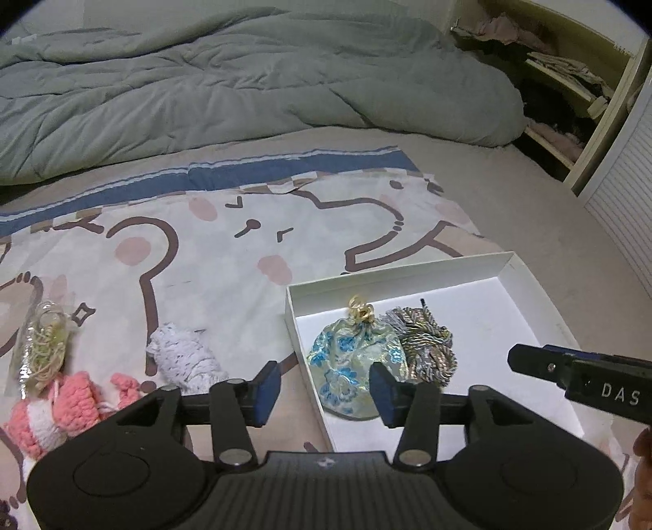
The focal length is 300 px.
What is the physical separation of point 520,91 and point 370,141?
932mm

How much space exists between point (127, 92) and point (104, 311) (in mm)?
453

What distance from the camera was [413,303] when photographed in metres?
0.327

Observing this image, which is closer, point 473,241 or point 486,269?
point 486,269

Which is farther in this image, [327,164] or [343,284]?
[327,164]

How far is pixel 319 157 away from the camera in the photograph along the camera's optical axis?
1.601ft

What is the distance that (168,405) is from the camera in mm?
81

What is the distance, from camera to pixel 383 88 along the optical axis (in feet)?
1.927

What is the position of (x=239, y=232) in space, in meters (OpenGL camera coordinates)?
(-0.101, 0.075, -0.346)

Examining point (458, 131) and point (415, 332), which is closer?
point (415, 332)

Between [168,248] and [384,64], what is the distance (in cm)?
78.3

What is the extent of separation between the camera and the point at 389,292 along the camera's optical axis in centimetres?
31.6

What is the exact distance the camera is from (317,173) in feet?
1.422

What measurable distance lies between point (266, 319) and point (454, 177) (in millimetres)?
519

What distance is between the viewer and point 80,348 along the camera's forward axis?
0.717 ft

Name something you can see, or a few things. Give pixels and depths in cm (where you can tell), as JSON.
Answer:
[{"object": "rumpled grey-green duvet", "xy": [245, 82], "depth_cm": 47.1}, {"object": "slatted door", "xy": [628, 196]}, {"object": "cartoon-print cloth", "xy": [228, 245], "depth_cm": 33.0}, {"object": "shallow white box", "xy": [408, 269], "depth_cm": 30.4}, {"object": "blue-flowered brocade pouch", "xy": [351, 367], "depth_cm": 23.9}]

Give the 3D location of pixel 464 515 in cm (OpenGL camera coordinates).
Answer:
(2.5, -4.0, -4.0)

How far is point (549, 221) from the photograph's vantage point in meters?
0.579
